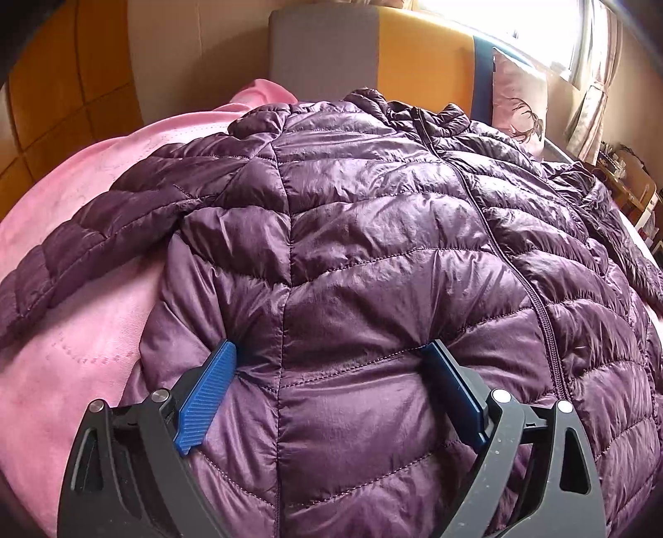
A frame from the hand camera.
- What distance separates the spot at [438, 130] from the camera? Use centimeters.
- 22.8cm.
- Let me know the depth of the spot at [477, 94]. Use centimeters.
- 67.4cm.
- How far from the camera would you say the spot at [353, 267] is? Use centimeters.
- 11.6cm.
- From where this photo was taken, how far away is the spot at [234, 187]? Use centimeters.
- 14.5cm.
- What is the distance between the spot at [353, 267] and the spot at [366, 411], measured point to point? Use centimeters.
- 6.3cm.
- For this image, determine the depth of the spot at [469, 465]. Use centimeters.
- 6.7cm.
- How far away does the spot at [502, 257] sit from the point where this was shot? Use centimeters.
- 13.4cm.
